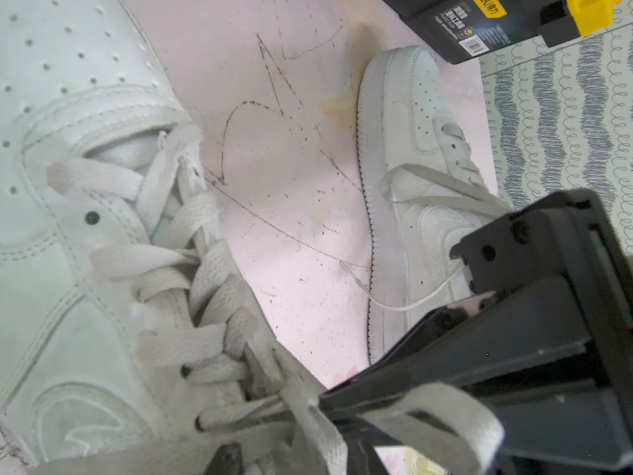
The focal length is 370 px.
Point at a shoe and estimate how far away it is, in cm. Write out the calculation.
Pixel: (428, 199)
Endpoints: (367, 206), (500, 199)
Apparent size = √((500 - 367)² + (206 - 199)²) = 133 px
Actual size ≈ 10.1 cm
Depth = focal length · actual size / apparent size = 370 · 10.1 / 133 = 28.1 cm
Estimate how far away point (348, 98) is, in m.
0.315
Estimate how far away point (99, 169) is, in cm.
10.7
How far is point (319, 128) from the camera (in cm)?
28.7
